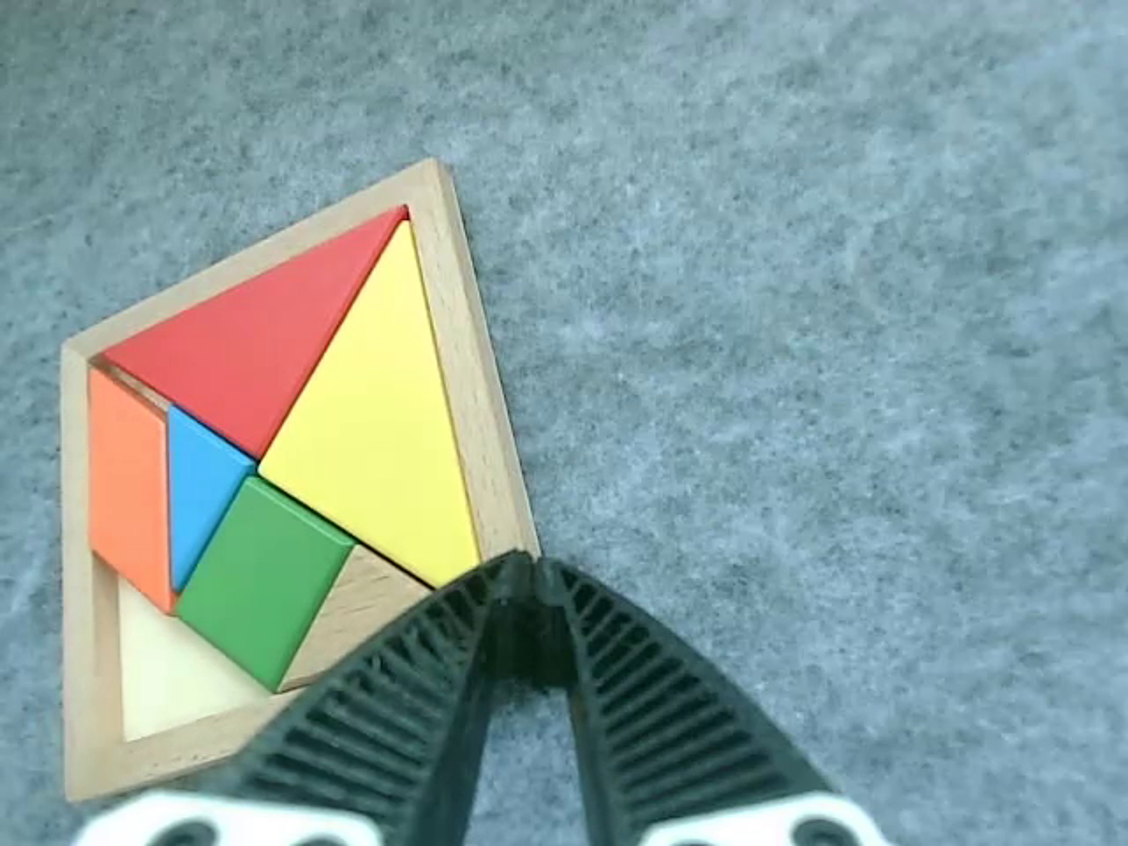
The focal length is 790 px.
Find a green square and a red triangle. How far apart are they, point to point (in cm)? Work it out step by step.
Green square: pixel (267, 571), depth ≈ 17.0 cm
Red triangle: pixel (267, 337), depth ≈ 18.9 cm
Difference across the image ≈ 5.3 cm
Depth difference = 18.9 - 17.0 = 1.9 cm
Distance = √(difference across the image² + depth difference²) = √(5.3² + 1.9²) = 5.6 cm
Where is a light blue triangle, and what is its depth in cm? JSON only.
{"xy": [203, 485], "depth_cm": 18.3}
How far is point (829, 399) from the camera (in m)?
0.149
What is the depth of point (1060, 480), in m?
0.133
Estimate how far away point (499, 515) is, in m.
0.155
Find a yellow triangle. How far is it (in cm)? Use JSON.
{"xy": [372, 443], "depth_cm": 17.0}
